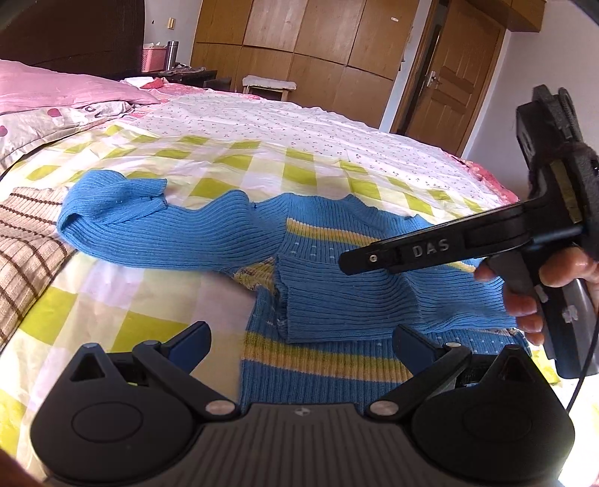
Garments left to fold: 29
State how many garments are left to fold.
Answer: 29 garments.
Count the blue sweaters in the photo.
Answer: One blue sweater.
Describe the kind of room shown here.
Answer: It is a bedroom with a large bed, wooden panels and a wooden door.
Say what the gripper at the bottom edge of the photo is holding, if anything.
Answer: Its jaws are open and it does not appear to be holding anything.
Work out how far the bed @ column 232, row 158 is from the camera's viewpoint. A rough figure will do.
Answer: 435 millimeters.
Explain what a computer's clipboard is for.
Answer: It temporarily stores copied or cut content so that it can be pasted elsewhere.
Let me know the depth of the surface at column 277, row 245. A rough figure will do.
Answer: 275 millimeters.
